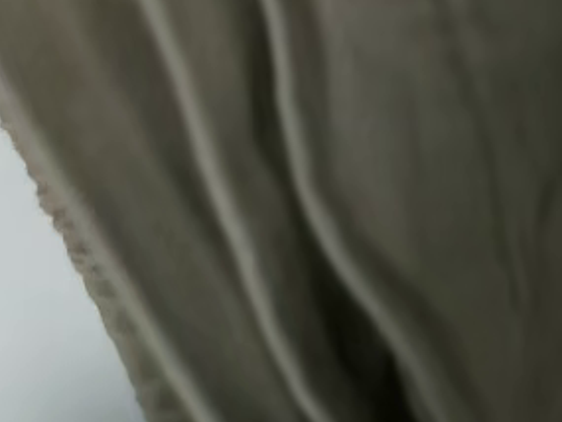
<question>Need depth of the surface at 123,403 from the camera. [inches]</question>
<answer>6.8</answer>
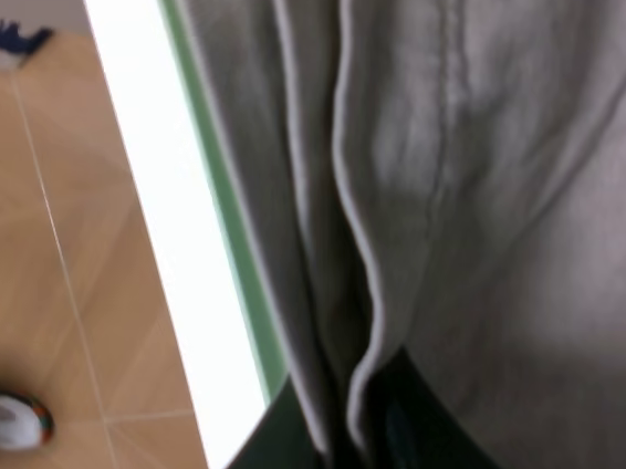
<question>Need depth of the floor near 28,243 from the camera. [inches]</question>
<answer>40.6</answer>
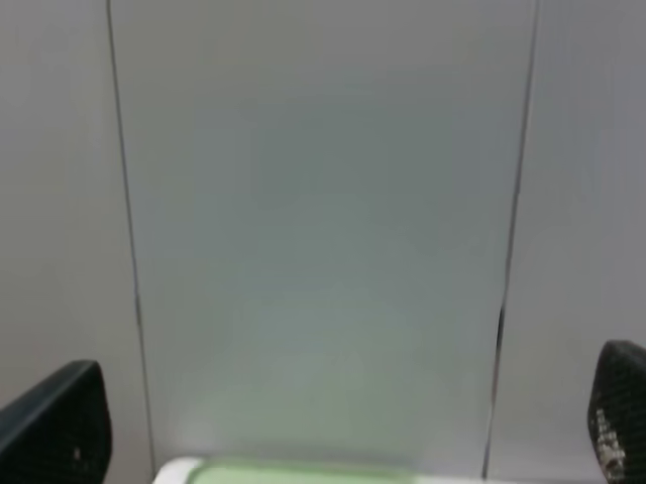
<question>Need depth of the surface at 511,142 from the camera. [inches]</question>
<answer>20.3</answer>
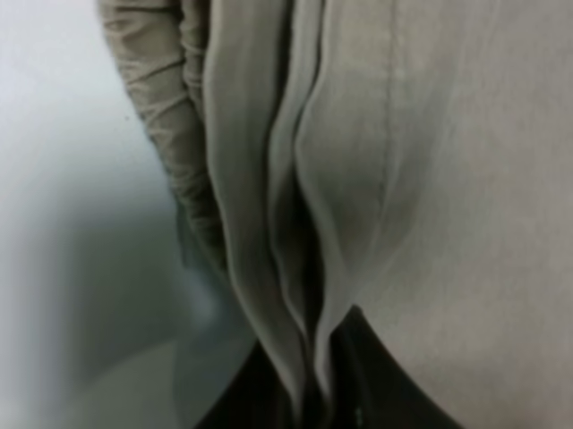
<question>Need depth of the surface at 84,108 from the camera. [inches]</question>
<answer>3.5</answer>
